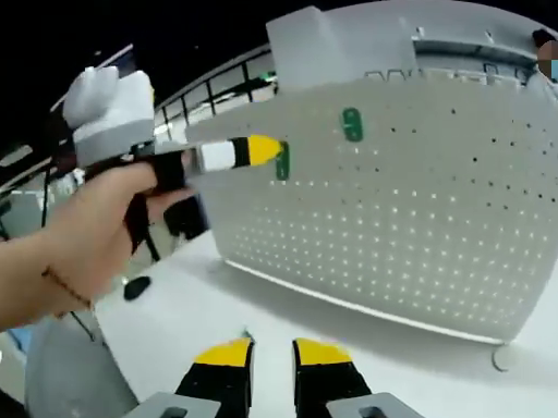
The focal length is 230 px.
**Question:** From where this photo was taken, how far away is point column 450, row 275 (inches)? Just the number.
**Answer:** 9.9

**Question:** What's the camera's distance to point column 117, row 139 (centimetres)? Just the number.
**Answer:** 12.4

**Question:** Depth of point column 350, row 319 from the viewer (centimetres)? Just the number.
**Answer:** 36.5

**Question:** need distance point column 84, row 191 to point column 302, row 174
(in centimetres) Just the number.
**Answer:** 29.4

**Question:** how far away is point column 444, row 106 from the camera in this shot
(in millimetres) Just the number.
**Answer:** 192

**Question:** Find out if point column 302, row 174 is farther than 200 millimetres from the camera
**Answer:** Yep.

